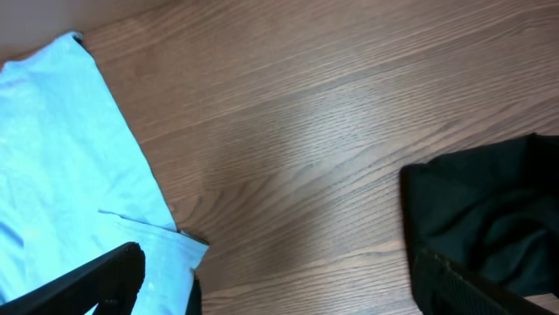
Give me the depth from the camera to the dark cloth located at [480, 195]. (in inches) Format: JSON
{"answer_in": 13.4}
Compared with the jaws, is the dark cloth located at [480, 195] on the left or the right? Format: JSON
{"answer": "right"}
